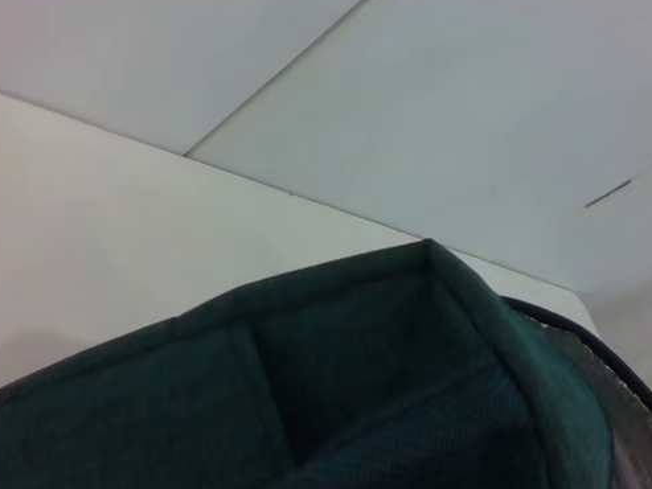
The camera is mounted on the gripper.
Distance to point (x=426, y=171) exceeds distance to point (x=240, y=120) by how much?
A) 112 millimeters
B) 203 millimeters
A)
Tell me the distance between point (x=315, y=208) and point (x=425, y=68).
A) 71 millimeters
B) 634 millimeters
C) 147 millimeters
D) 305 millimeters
C)
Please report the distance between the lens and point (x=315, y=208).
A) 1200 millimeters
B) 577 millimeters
B)
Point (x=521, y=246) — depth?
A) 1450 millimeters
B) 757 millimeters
B)
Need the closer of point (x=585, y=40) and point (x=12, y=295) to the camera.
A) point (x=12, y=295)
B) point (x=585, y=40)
A)
